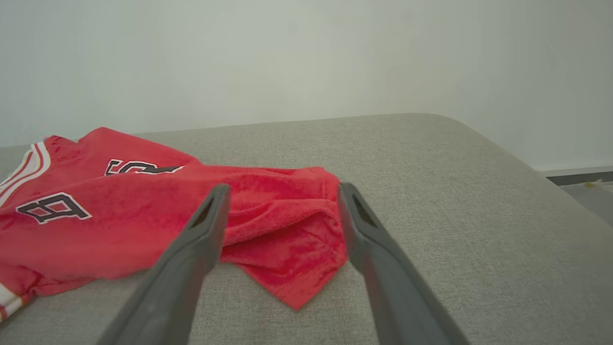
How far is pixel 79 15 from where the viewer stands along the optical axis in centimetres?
52.1

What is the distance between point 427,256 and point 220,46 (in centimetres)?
56.7

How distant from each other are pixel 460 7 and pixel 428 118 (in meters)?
0.273

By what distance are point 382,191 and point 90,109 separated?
697 mm

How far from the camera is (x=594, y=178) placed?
0.804m

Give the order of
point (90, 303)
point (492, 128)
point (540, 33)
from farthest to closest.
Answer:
1. point (492, 128)
2. point (540, 33)
3. point (90, 303)

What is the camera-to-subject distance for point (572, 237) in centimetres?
23.1

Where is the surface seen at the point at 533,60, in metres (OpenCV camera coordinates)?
(0.531, -0.262, 0.646)

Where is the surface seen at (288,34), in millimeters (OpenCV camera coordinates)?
(-38, -291, 576)

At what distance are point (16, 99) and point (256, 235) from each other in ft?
2.581

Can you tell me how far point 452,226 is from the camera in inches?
9.49

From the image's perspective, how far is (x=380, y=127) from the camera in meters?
0.437

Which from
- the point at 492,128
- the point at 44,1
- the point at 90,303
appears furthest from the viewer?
the point at 492,128

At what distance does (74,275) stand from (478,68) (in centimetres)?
80.0

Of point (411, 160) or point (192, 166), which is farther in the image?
point (411, 160)

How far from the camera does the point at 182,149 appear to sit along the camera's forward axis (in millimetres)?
379

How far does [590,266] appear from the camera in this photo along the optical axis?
0.675 ft

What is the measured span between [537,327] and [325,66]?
0.568m

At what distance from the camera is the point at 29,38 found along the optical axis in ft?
1.735

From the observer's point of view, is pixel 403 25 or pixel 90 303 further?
pixel 403 25

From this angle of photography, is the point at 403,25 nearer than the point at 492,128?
Yes

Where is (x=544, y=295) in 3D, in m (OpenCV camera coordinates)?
(0.169, 0.087, 0.188)

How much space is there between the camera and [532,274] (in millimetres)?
202
